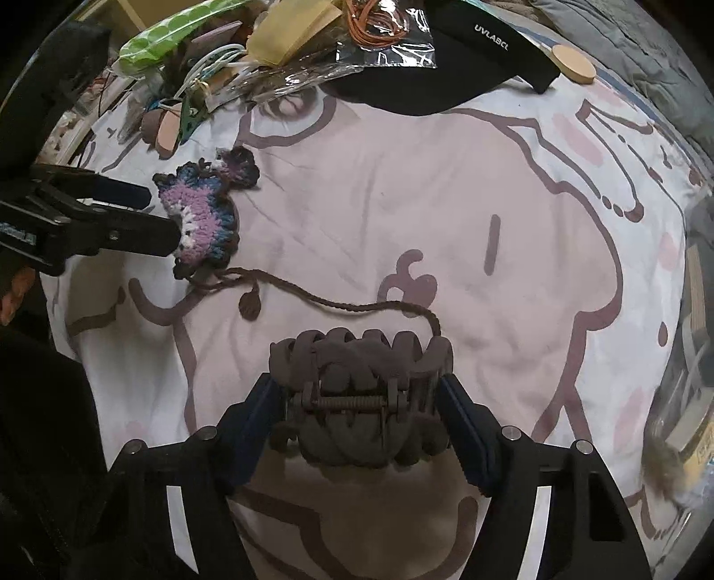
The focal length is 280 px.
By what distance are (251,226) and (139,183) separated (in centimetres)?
17.7

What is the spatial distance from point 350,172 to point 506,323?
0.13 meters

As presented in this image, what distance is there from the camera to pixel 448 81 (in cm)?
16.2

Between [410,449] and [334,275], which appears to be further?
[334,275]

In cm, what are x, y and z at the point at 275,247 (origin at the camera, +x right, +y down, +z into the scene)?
(-5.0, -3.5, 15.6)

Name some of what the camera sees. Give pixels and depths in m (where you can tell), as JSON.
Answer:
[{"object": "brown yarn string", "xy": [335, 304]}, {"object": "brown hair clip", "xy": [357, 393], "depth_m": 0.098}, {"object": "round wooden disc", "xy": [574, 65]}, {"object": "black cap", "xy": [451, 58]}]

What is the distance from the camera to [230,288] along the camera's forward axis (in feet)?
0.50

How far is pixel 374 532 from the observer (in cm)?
10.8

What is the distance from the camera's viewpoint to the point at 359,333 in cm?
13.8

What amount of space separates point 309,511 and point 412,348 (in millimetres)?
103

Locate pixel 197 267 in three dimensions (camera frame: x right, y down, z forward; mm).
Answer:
(-104, -25, 153)

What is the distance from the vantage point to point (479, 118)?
0.17 m

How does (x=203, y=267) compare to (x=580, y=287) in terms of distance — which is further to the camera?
(x=203, y=267)

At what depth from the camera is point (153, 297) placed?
157 mm

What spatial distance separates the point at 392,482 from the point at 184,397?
0.13 meters

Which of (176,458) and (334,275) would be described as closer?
(176,458)

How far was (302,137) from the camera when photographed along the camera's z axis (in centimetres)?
17.8

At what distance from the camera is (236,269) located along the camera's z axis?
6.13 inches
